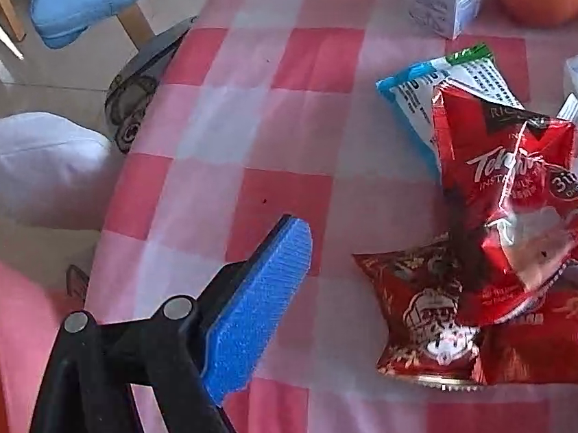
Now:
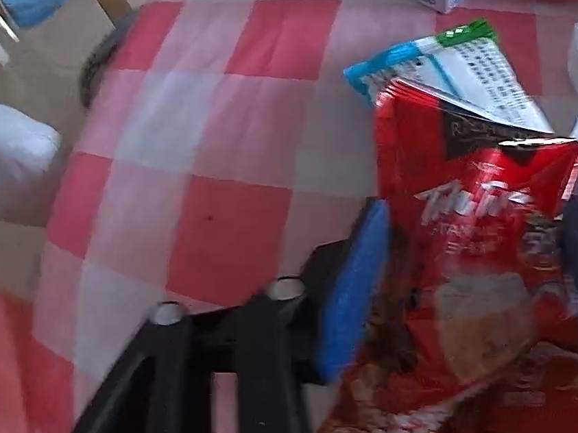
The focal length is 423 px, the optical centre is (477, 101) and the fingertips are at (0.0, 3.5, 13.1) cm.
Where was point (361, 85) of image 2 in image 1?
[390, 94]
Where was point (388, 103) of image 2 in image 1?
[439, 96]
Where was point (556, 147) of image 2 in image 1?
[559, 126]
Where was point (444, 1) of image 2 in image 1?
[451, 29]
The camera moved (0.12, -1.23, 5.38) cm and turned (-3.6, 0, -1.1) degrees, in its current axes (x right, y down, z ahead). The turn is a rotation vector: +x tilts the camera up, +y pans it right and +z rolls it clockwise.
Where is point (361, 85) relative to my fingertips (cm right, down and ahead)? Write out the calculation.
Match in image 1: (390, 94)
Lens distortion: small
Corrected for the turn = (390, 94) rotated by (3.6, 0, 1.1) degrees = (390, 66)
Shift in x = 390 - 361 = 29 px
Pixels from centre = 390 - 477 = -87 px
Depth = (focal length × move right - pixels from centre × move ahead) / shift = (423 × 0.12 - (-87) × 5.38) / 29 = (50.76 - (-468.06)) / 29 = 518.82 / 29 = 17.9 cm
Right of the camera ≈ -5.1 cm
Down from the camera ≈ -0.7 cm
From the fingertips = (right, down, depth) - fingertips = (-5.1, -0.7, 17.9) - (0.0, 3.5, 13.1) = (-5.1, -4.2, 4.8) cm
Between the fingers? no
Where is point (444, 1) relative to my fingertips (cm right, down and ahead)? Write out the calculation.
Match in image 1: (451, 29)
Lens distortion: small
Corrected for the turn = (451, 29) rotated by (3.6, 0, 1.1) degrees = (452, 1)
Shift in x = 452 - 444 = 8 px, too small to triangulate
Depth by eye ≈ 22.1 cm
Right of the camera = (x - centre x) × depth / focal length = (444 - 477) × 22.1 / 423 = -1.7 cm
Down from the camera = (y - centre y) × depth / focal length = (1 - 101) × 22.1 / 423 = -5.2 cm
From the fingertips = (right, down, depth) - fingertips = (-1.7, -5.2, 22.1) - (0.0, 3.5, 13.1) = (-1.7, -8.7, 9.0) cm
Between the fingers? no
